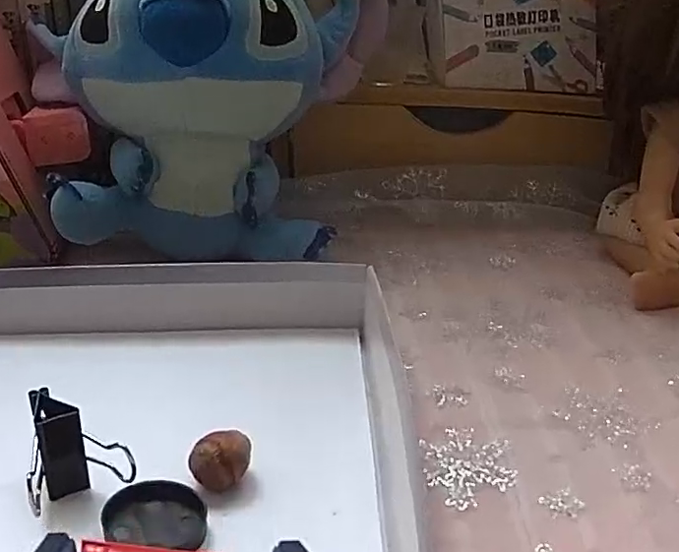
Question: I'd like the distance from the camera to the surface at <48, 300>. A rough figure will do.
Answer: 330 mm.

Question: Which of these is closer to the viewer: the surface at <4, 362> or the surface at <347, 523>?
Answer: The surface at <347, 523>.

Question: the depth at the surface at <542, 473>? A rough figure will do.
Answer: 257 mm.

